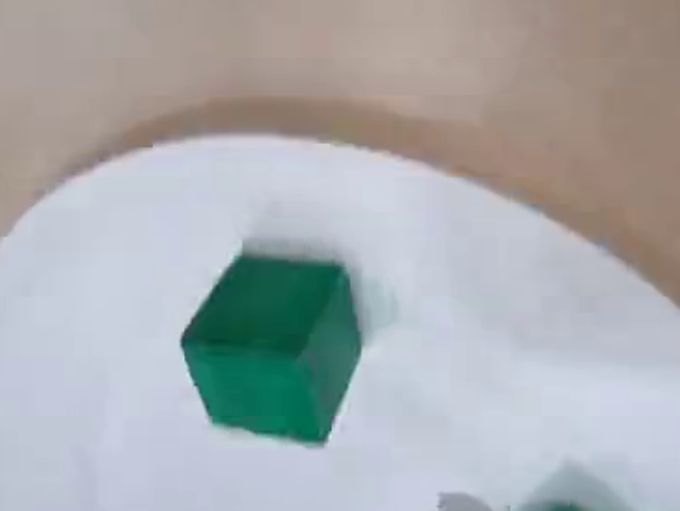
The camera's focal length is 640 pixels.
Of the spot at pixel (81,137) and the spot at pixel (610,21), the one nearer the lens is the spot at pixel (610,21).
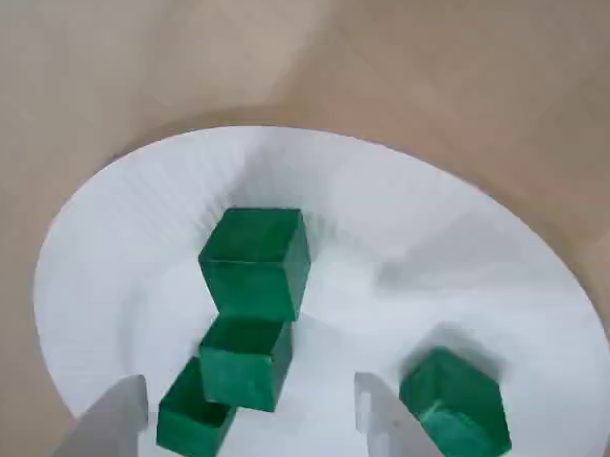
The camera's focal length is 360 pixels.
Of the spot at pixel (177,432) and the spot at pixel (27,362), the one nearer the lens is the spot at pixel (177,432).
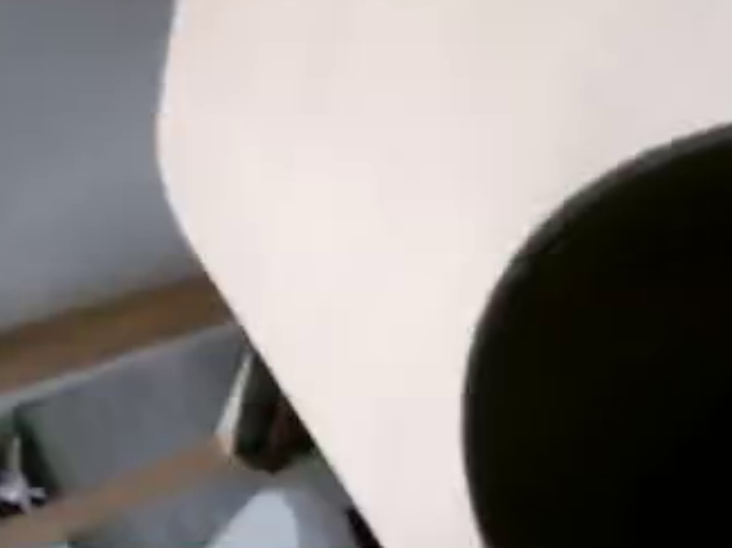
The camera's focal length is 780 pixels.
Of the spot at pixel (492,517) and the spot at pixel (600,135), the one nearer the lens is the spot at pixel (492,517).
